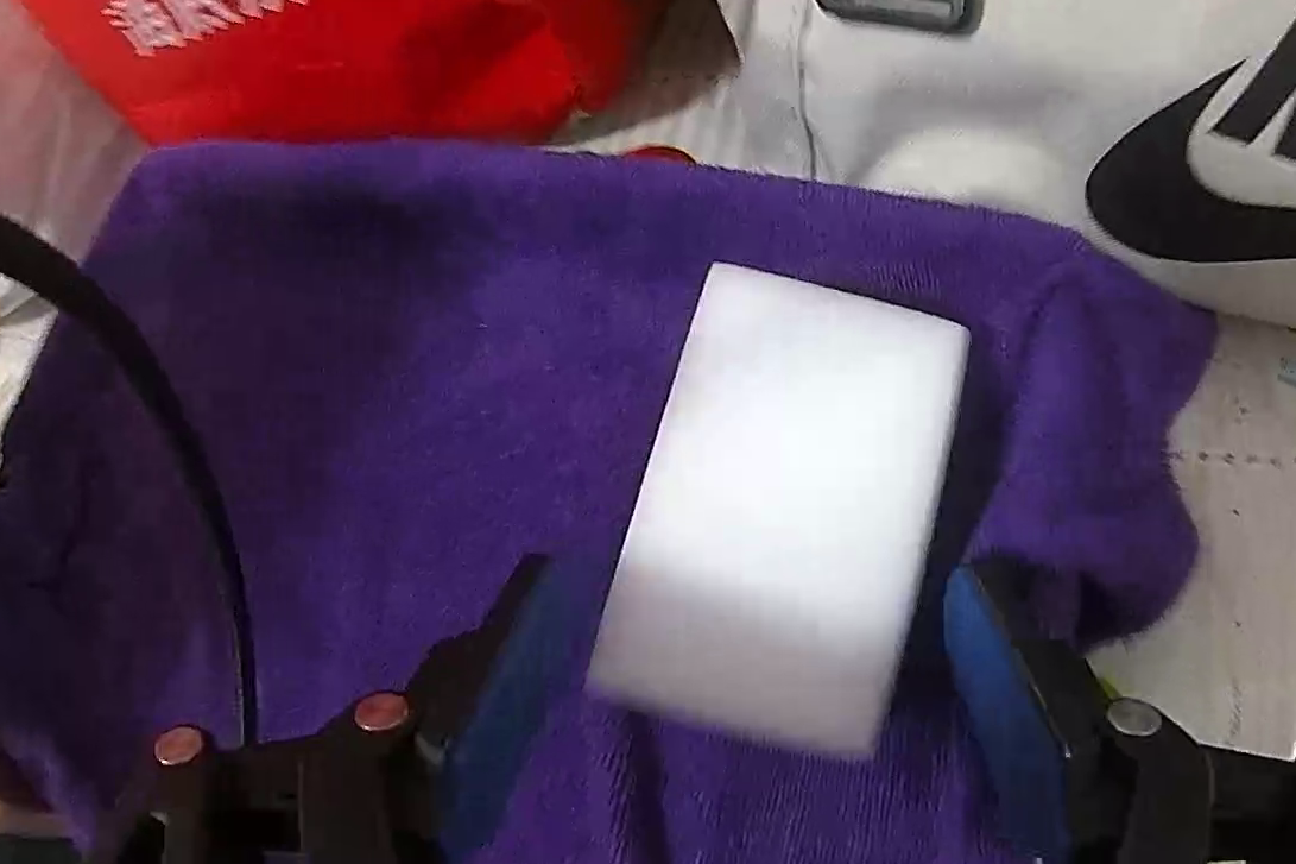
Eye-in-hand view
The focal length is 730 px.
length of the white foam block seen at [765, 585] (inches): 3
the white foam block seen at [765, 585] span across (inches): 2
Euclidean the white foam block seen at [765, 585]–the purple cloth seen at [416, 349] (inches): 5
